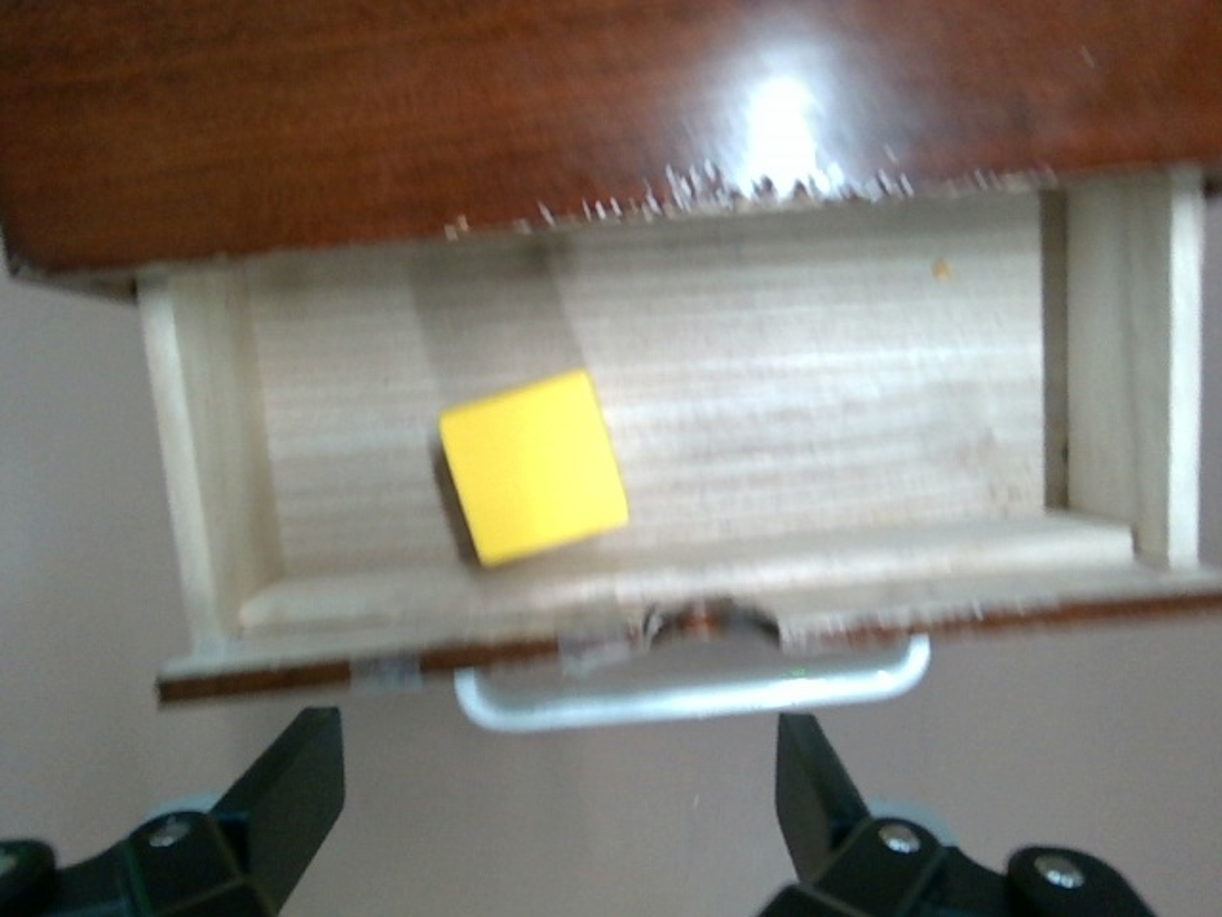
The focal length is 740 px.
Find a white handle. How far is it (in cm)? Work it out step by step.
Pixel: (881, 673)
Endpoints: (460, 703), (924, 669)
Apparent span = sqrt((924 - 460)**2 + (703 - 669)**2) = 465 px
Real span ~ 16.3 cm
Distance from the camera = focal length * real span / apparent span = 740 * 16.3 / 465 = 25.9 cm
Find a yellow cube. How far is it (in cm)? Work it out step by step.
Pixel: (527, 449)
Endpoints: (509, 390), (558, 545)
Apparent span = sqrt((558 - 509)**2 + (545 - 390)**2) = 163 px
Real span ~ 5.0 cm
Distance from the camera = focal length * real span / apparent span = 740 * 5.0 / 163 = 22.7 cm
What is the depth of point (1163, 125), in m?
0.184
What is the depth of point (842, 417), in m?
0.280
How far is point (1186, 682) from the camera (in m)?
0.417
